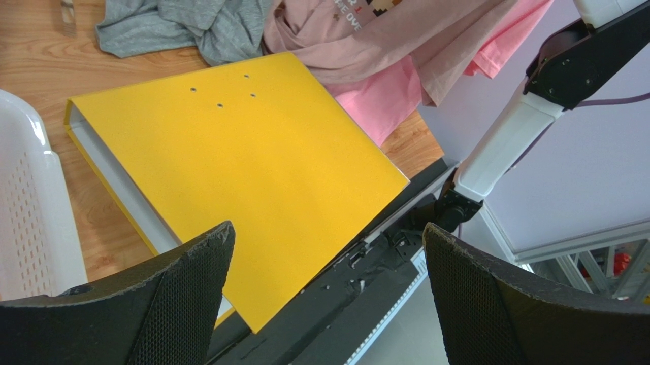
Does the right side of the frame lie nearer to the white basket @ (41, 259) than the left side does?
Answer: no
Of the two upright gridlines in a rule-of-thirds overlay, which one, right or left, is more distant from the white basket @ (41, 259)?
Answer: right
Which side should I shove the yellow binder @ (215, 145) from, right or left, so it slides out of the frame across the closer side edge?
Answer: right
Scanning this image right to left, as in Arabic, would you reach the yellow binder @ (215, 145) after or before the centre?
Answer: after
